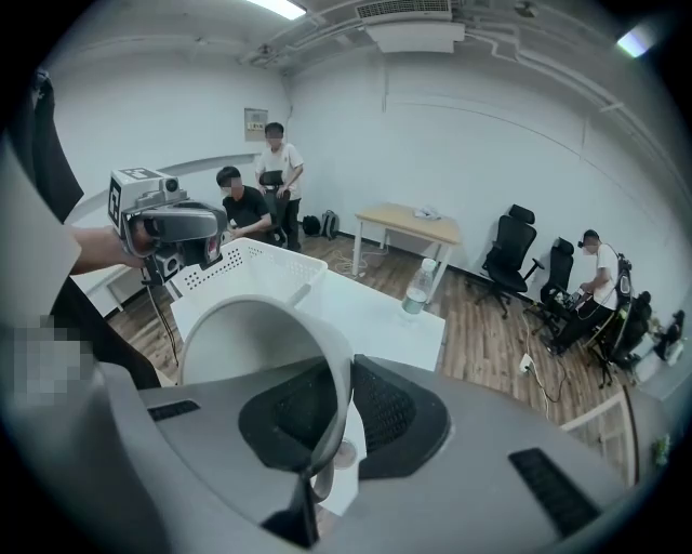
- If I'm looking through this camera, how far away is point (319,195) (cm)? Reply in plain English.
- In camera coordinates, point (319,195) has a depth of 280 centimeters.
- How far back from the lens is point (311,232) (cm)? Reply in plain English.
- Point (311,232) is at a depth of 295 centimeters.
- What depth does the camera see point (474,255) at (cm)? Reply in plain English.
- Point (474,255) has a depth from the camera of 197 centimeters.
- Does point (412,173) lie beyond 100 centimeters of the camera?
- Yes
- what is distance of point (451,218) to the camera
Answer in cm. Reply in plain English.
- The z-distance from the camera to point (451,218) is 192 centimeters.
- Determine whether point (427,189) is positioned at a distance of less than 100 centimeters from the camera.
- No
